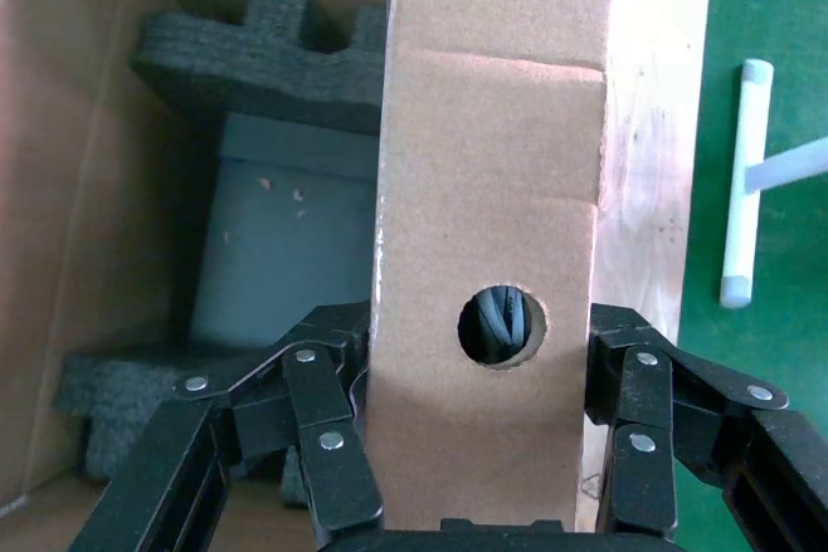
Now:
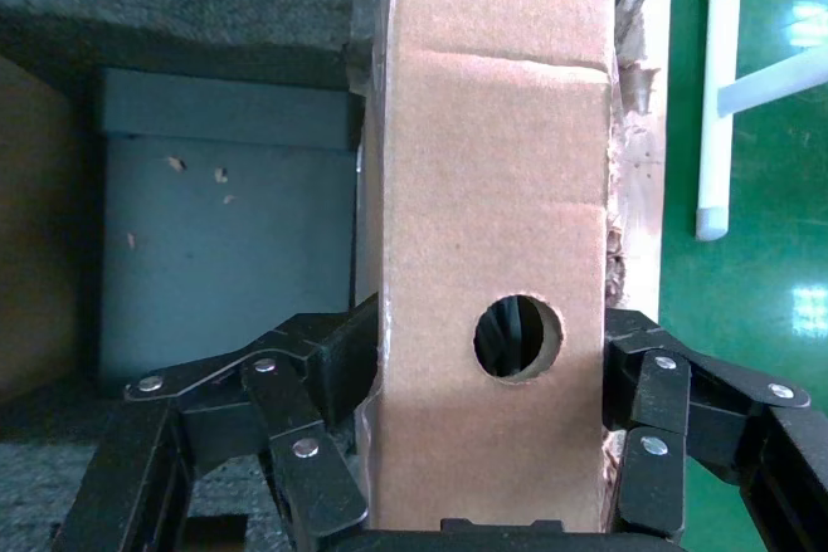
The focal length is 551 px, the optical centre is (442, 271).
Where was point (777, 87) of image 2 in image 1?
[797, 168]
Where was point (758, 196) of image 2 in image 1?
[784, 270]
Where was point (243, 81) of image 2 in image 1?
[324, 127]
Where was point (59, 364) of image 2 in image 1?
[159, 327]
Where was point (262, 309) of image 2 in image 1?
[316, 300]
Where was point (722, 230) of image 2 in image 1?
[746, 299]
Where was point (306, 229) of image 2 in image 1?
[357, 241]
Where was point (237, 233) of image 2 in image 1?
[305, 239]
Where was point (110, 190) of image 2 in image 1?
[217, 199]
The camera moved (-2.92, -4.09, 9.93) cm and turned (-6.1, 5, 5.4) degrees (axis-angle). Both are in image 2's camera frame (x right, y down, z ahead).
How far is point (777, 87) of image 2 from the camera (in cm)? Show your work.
Match in image 1: (797, 168)
Lens distortion: small
With the camera's turn undone = (797, 168) rotated by (6.1, -5, -5.4) degrees = (728, 82)
Shift in x = 728 − 777 = -49 px
Pixels from centre = 728 − 442 = 286 px
Depth = (focal length × move right − pixels from centre × move ahead) ÷ shift = (551 × (-2.92) − 286 × 9.93) ÷ (-49) = (-1608.92 − 2839.98) ÷ (-49) = -4448.9 ÷ (-49) = 90.8 cm
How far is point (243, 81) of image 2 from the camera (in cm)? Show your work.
Match in image 1: (324, 127)
Lens distortion: small
With the camera's turn undone = (324, 127) rotated by (6.1, -5, -5.4) degrees = (251, 73)
Shift in x = 251 − 243 = 8 px, too small to triangulate
Estimated depth ≈ 34.8 cm
